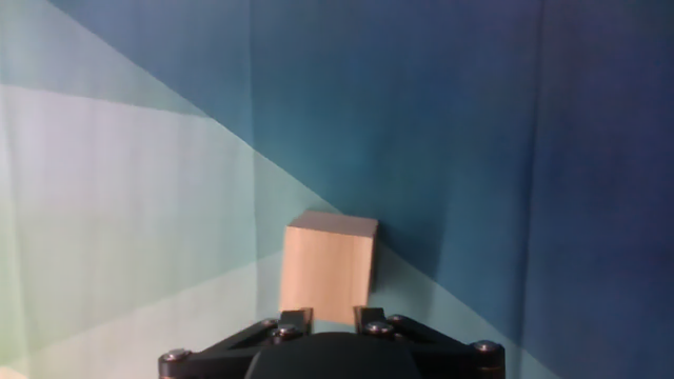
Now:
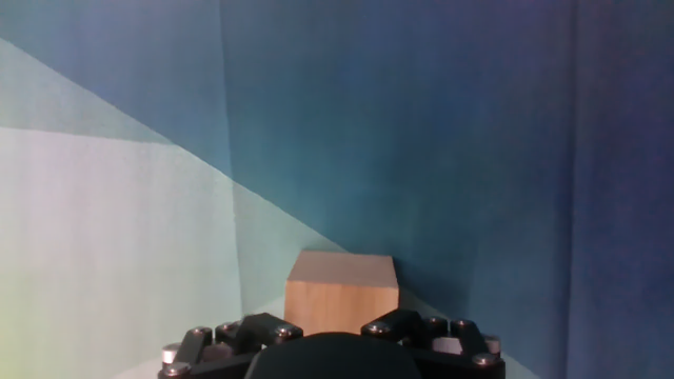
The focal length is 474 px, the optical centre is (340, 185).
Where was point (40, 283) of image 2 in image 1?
[98, 223]
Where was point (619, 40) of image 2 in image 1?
[580, 47]
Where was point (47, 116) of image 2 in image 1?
[111, 89]
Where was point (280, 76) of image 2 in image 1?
[295, 66]
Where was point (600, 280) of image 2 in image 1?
[553, 251]
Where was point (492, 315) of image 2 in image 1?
[459, 274]
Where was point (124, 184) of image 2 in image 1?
[168, 147]
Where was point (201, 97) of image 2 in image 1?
[232, 80]
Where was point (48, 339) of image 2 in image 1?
[102, 268]
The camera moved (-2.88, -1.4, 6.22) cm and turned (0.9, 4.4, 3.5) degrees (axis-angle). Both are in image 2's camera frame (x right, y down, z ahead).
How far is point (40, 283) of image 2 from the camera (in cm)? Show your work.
Match in image 1: (98, 223)
Lens distortion: small
Without the rotation = (98, 223) rotated by (-0.9, -4.4, -3.5) degrees = (53, 249)
Shift in y = 249 − 283 = -34 px
Pixels from centre = 249 − 185 = 64 px
Depth = (focal length × move down − pixels from centre × move ahead) ÷ shift = (474 × (-1.4) − 64 × 6.22) ÷ (-34) = (-663.6 − 398.08) ÷ (-34) = -1061.68 ÷ (-34) = 31.2 cm
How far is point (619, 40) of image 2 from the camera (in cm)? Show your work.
Match in image 1: (580, 47)
Lens distortion: small
Without the rotation = (580, 47) rotated by (-0.9, -4.4, -3.5) degrees = (527, 47)
Shift in x = 527 − 619 = -92 px
Pixels from centre = 527 − 340 = 187 px
Depth = (focal length × move right − pixels from centre × move ahead) ÷ shift = (474 × (-2.88) − 187 × 6.22) ÷ (-92) = (-1365.12 − 1163.14) ÷ (-92) = -2528.26 ÷ (-92) = 27.5 cm
